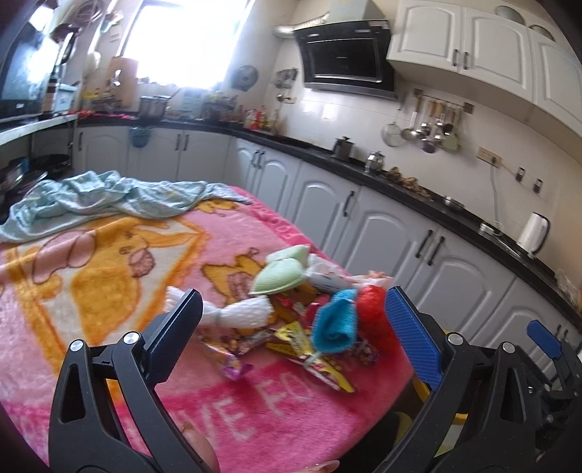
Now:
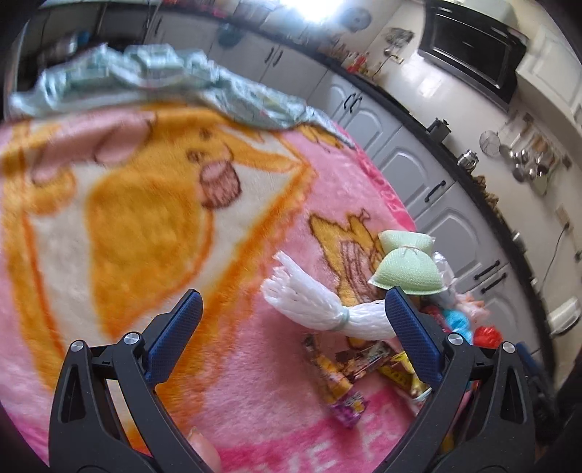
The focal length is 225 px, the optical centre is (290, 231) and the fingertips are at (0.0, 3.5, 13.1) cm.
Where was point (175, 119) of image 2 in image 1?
[108, 229]
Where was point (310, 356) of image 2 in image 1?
[200, 340]
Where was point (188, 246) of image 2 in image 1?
[128, 298]
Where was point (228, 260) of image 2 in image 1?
[150, 300]
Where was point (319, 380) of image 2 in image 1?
[210, 354]
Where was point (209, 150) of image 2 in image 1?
[132, 244]
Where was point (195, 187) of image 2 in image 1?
[127, 268]
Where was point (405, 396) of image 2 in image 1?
[298, 362]
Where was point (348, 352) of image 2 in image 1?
[229, 335]
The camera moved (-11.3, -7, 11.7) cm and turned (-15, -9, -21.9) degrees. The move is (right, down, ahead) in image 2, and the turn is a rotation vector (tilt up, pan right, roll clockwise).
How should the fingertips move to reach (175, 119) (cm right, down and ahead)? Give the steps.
Match in image 1: (108, 229)
Lens distortion: too large to triangulate
Depth by eye ~ 24.1 cm
Right of the camera ~ -15.2 cm
Down from the camera ~ -14.8 cm
Offset = (right, down, depth) - fingertips = (-15.2, -14.8, 24.1) - (0.0, 3.5, 13.1) = (-15.2, -18.3, 11.0) cm
Would the fingertips close on that exact spot? no
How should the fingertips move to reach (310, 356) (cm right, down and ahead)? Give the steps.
Match in image 1: (200, 340)
Lens distortion: large, but it mostly cancels out here
Corrected for the turn = (200, 340) rotated by (15, 9, 21.9) degrees = (223, 242)
Parallax in y = 242 - 356 = -114 px
Pixels from centre = 242 - 231 = 11 px
Depth = (focal length * move down - pixels from centre * move ahead) / parallax = (225 * (-7) - 11 * 11.7) / (-114) = (-1575 - 128.7) / (-114) = -1703.7 / (-114) = 14.9 cm
Right of the camera ~ 1.5 cm
Down from the camera ~ 9.4 cm
Offset = (right, down, depth) - fingertips = (1.5, 9.4, 14.9) - (0.0, 3.5, 13.1) = (1.5, 5.9, 1.8) cm
Would the fingertips close on that exact spot? no
